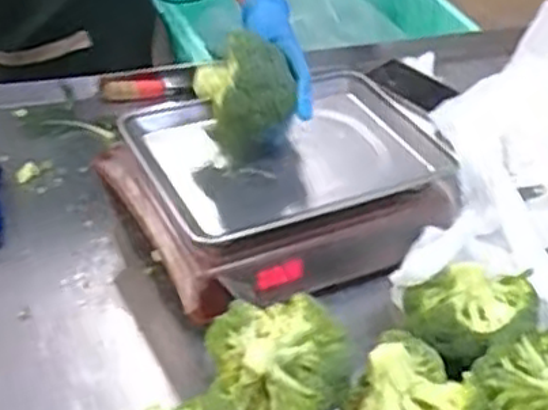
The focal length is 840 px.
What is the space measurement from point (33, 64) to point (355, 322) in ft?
2.189

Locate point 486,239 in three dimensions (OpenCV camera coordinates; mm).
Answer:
(253, 41, 1004)

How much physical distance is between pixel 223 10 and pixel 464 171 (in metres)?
0.684

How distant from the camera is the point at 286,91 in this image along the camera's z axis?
0.906m

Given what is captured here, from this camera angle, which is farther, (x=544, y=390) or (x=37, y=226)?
(x=37, y=226)

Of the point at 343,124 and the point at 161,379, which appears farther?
the point at 343,124

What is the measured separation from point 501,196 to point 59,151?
585 mm

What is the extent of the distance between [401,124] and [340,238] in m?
0.268

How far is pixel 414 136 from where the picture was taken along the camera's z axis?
1087 millimetres

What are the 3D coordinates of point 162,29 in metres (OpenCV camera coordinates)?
(-0.205, -0.325, 1.546)

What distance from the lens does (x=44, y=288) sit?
0.919m

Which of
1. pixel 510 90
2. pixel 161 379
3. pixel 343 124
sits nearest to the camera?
pixel 161 379

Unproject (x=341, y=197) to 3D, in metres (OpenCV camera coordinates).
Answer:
(0.073, -0.008, 0.906)

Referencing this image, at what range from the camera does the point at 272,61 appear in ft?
2.900

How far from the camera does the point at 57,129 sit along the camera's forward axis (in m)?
1.148

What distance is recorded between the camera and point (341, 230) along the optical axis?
91.0cm

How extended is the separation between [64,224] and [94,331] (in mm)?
179

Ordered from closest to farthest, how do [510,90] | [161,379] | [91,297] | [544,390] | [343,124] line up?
[544,390] < [161,379] < [91,297] < [343,124] < [510,90]

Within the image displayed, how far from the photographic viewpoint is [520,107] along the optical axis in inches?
45.70

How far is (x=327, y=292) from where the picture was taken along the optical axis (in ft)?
3.140

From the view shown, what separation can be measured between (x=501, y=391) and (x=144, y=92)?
71.3 cm

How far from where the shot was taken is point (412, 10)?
179.0 cm

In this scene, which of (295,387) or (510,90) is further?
(510,90)
